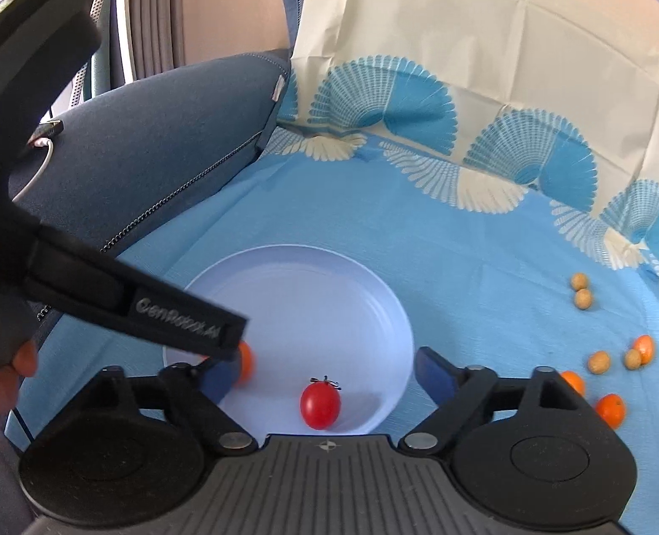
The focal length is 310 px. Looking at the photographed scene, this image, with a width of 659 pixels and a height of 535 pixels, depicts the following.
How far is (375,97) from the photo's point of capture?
1.566 feet

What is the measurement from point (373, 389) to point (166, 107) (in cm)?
37.9

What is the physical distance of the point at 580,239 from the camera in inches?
15.80

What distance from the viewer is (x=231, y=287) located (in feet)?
0.907

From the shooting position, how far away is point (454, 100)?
441 mm

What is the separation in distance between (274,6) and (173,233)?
684 millimetres

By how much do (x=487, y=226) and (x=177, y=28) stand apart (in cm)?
97.7

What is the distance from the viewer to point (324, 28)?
0.436 m

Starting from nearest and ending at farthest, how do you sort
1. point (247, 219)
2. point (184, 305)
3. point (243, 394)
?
point (184, 305) → point (243, 394) → point (247, 219)

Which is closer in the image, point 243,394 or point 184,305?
point 184,305

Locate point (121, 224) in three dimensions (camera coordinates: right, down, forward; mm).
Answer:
(-222, -48, 284)

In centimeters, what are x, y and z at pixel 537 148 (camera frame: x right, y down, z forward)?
(35.8, -20.7, 43.0)

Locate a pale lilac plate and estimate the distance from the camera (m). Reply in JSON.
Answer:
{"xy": [316, 280], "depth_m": 0.293}

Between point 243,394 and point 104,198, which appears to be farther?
point 104,198

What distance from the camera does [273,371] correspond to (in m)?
0.230

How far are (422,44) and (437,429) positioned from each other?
55.0 centimetres

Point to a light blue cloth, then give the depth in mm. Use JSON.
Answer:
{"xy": [459, 263], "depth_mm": 346}

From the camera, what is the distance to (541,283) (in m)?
0.330

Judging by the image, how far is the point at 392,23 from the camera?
40.7cm
